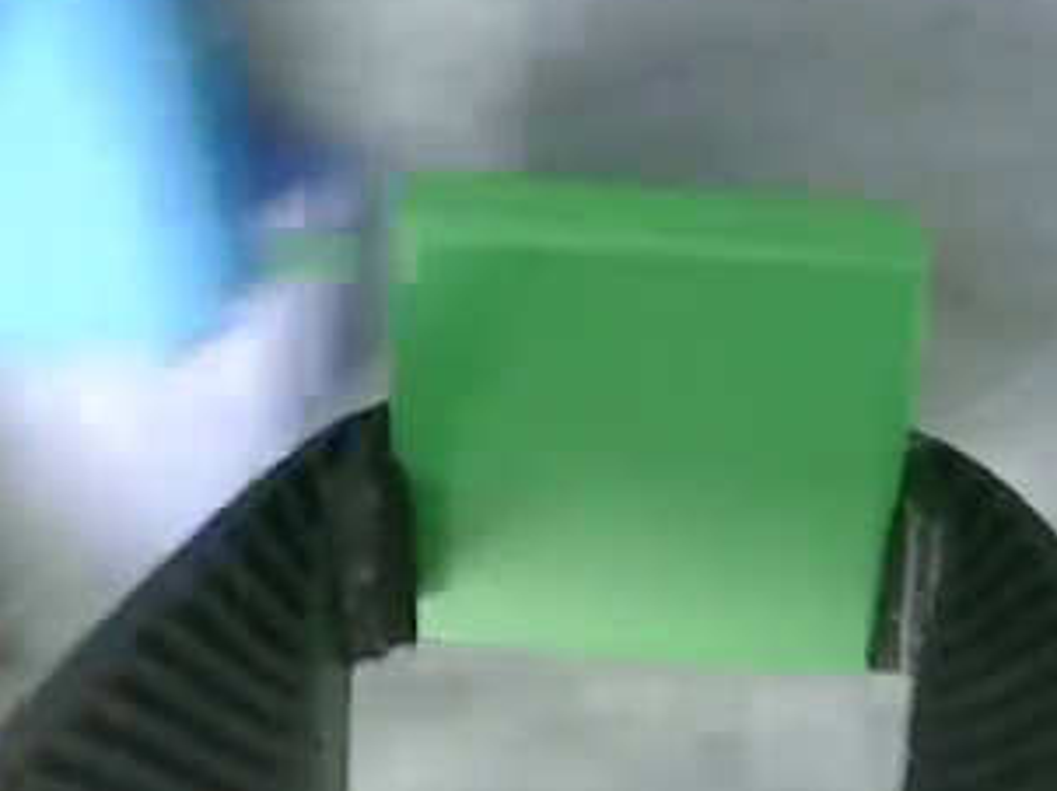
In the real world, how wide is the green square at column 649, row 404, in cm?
3.7
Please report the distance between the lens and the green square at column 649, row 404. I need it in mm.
111
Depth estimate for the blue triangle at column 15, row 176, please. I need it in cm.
11.0
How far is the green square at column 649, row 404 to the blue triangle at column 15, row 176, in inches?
1.8
